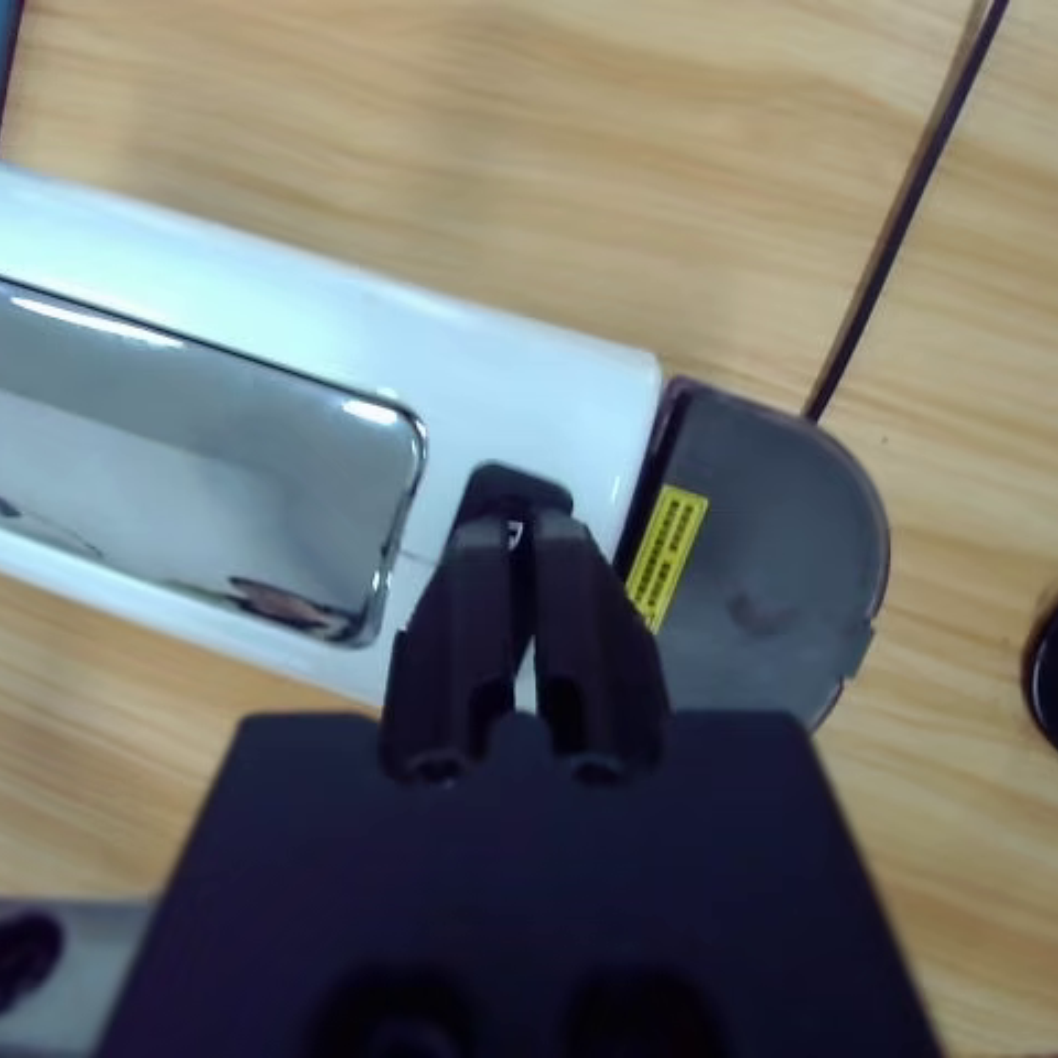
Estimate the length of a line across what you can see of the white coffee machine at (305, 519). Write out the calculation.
True span ≈ 9.0 cm
Opposite edges: (262, 664), (378, 276)
Span in the image = √((378 − 262)² + (664 − 276)²) = 405 px
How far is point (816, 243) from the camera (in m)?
0.308
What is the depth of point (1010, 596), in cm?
32.7
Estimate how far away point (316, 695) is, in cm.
38.4
